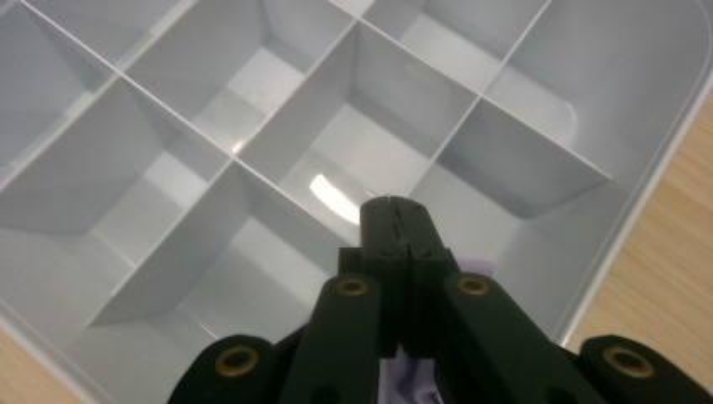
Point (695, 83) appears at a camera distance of 13.0 cm.
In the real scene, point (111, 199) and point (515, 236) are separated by 20.8 cm, point to point.
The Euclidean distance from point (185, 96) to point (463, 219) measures 15.6 cm.
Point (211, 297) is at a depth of 17.9 cm.
